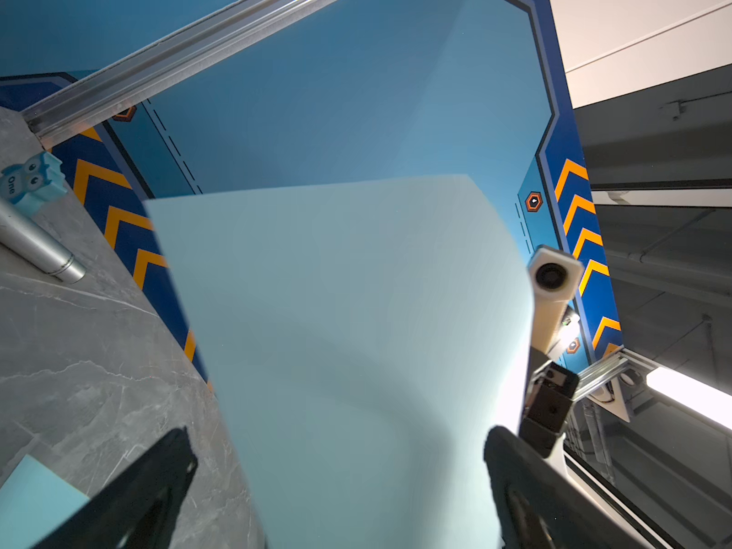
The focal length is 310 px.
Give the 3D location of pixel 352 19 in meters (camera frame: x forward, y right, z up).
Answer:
(0.549, -0.027, 0.433)

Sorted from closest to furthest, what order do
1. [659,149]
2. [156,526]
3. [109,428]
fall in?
[156,526]
[109,428]
[659,149]

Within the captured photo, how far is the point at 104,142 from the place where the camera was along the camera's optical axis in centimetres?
48.7

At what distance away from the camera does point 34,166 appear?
300mm

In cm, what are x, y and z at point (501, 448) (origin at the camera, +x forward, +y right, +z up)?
(9.7, 4.0, -4.9)

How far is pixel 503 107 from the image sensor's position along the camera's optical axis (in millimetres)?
661

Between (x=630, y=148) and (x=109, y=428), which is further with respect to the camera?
(x=630, y=148)

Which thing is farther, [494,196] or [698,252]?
[698,252]

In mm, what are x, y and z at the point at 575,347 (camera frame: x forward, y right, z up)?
(856, 543, -176)

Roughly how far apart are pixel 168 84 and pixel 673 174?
296.0 centimetres

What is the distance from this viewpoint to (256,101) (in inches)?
21.15

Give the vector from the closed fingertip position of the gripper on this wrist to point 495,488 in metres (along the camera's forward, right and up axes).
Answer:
(0.004, 0.048, -0.013)

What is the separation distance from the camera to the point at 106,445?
29.9 centimetres

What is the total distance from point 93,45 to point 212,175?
0.219 meters

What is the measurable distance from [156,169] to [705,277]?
2.618 meters

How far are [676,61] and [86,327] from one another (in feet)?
7.130

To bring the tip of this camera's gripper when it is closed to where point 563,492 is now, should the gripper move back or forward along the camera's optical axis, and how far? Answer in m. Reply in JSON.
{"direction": "back", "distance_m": 0.021}

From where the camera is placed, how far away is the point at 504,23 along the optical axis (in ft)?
2.038

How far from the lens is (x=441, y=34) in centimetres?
59.5

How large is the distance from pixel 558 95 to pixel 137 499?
870 mm

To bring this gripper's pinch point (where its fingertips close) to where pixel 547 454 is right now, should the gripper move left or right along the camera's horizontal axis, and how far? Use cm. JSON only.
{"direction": "right", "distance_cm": 14.4}

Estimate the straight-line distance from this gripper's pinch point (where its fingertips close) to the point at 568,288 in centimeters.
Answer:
23.6

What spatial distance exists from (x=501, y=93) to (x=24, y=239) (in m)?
0.792

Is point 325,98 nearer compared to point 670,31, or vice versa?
point 325,98

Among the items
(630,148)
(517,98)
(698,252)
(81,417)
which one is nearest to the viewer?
(81,417)

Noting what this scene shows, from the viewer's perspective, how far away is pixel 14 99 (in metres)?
0.394

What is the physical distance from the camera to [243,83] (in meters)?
0.525
